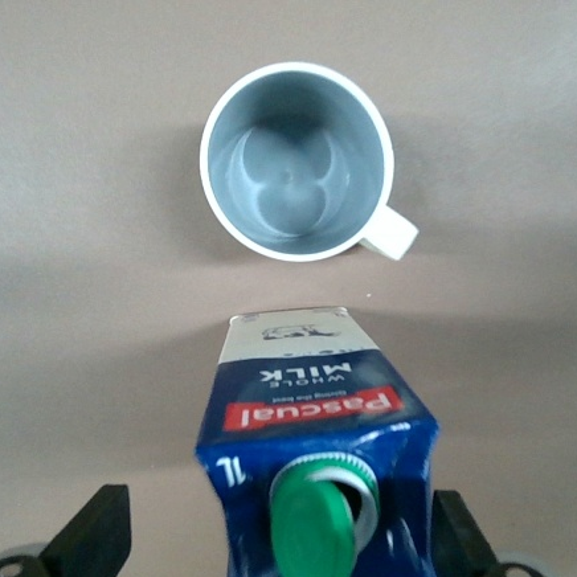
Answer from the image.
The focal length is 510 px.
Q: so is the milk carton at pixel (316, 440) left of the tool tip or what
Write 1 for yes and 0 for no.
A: 0
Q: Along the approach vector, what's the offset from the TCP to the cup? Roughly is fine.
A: 154 millimeters
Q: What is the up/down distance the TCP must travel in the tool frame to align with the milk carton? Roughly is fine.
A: Up 32 millimeters
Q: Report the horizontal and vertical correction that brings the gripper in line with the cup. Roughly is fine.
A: Right 0 millimeters, up 155 millimeters
